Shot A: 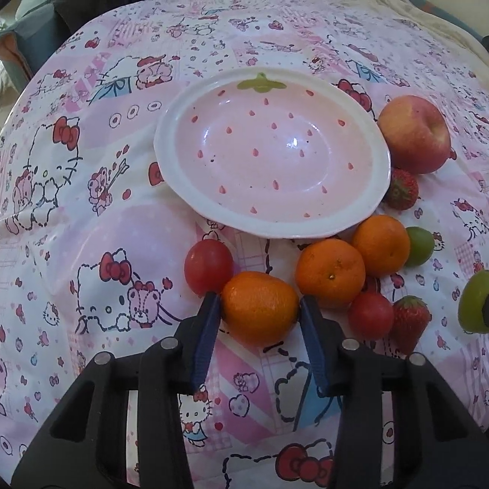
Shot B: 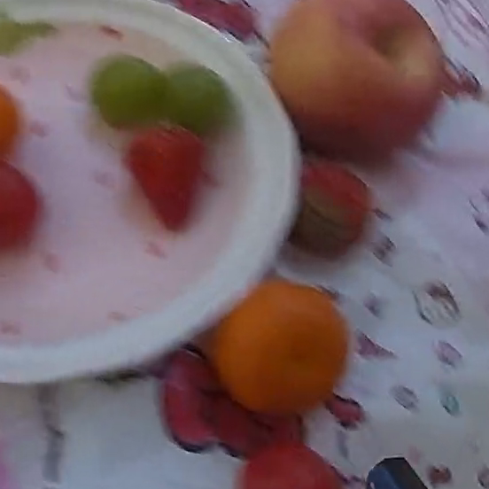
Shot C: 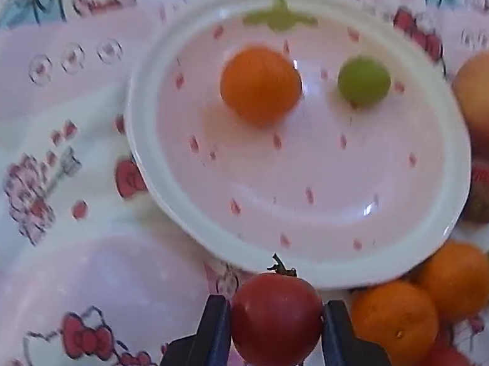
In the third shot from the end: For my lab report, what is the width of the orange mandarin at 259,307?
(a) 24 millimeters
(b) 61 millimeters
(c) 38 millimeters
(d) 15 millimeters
c
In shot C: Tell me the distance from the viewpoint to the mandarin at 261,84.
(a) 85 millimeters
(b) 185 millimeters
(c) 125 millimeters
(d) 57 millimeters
b
